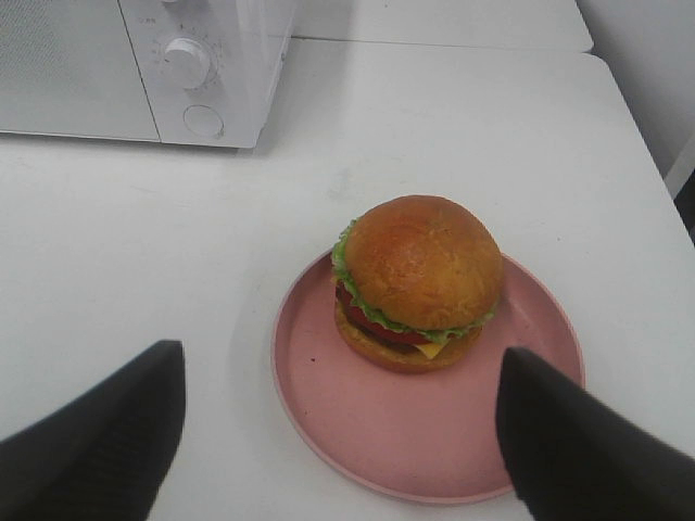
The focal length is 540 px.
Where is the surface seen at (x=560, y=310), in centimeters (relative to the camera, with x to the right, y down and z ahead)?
(15.0, 5.0, 38.5)

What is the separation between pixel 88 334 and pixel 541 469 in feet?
1.202

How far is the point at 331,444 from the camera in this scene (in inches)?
13.29

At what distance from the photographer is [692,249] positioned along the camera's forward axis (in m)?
0.459

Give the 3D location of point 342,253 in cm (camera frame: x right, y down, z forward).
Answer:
(-0.4, 0.9, 36.9)

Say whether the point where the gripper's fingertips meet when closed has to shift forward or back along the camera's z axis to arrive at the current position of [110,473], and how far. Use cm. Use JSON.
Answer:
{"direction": "back", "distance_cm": 3.2}

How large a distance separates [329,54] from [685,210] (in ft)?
1.483

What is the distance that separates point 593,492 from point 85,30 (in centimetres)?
47.9

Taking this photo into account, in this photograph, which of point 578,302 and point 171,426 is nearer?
point 171,426

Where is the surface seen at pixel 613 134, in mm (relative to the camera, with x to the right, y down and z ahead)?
(271, -109, 559)

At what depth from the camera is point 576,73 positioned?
63.2 centimetres

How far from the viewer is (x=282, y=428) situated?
349 millimetres

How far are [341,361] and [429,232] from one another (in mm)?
113

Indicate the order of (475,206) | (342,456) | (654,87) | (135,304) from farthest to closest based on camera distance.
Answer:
(654,87) > (475,206) > (135,304) > (342,456)

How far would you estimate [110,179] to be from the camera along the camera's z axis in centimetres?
50.8

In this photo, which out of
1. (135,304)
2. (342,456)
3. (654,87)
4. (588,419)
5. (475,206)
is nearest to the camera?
(588,419)

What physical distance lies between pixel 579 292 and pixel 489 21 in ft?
1.426

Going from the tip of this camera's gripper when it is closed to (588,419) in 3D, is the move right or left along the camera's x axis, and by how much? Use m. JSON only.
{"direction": "right", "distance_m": 0.042}

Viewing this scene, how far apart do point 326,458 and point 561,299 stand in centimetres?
22.3

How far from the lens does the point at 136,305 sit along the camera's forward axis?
0.413 m

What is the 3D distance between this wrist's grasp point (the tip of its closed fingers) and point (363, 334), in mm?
255

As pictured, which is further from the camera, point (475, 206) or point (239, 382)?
point (475, 206)

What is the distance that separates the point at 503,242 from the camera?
460 mm

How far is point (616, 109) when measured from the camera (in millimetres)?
587

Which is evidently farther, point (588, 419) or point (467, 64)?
point (467, 64)

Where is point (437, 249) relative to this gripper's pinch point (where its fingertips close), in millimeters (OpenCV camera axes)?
(55, -26, 213)

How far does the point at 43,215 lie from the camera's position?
18.79 inches
